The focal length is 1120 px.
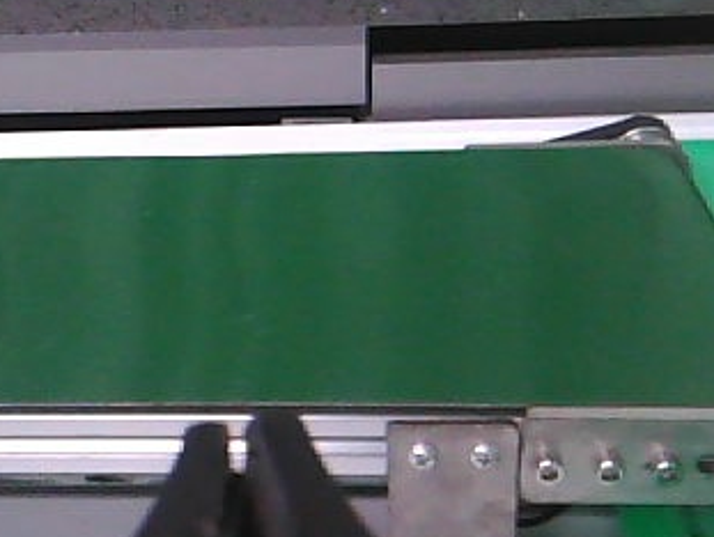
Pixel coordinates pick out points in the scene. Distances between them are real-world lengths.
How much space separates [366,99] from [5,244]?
0.895 ft

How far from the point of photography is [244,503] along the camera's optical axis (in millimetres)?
96

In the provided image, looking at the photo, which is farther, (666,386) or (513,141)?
(513,141)

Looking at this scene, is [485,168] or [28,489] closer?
[28,489]

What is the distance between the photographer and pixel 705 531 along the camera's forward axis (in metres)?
0.346

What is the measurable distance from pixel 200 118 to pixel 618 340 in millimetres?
338

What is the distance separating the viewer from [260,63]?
0.581 m

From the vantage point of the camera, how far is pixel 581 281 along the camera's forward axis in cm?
34.0

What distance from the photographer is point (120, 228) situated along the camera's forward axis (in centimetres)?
37.3

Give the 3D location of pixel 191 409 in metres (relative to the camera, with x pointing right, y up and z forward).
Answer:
(-0.044, -0.037, 0.296)

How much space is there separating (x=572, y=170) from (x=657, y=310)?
0.085 m

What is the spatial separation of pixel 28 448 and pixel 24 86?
1.099ft

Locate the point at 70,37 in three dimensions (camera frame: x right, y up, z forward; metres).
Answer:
(-0.151, 0.122, 0.577)

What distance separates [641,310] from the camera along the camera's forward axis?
0.327 metres

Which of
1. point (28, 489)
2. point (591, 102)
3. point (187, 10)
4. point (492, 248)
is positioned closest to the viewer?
point (28, 489)

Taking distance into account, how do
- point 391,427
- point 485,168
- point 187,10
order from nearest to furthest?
point 391,427 → point 485,168 → point 187,10

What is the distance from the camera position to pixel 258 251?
360 millimetres

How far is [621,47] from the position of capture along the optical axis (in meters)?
0.586

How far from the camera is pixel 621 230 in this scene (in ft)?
1.198

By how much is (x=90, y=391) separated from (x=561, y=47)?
1.203ft

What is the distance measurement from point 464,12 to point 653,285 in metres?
0.258

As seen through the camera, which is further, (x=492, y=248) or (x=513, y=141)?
(x=513, y=141)

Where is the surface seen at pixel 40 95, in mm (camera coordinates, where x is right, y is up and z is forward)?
(-171, 93, 590)
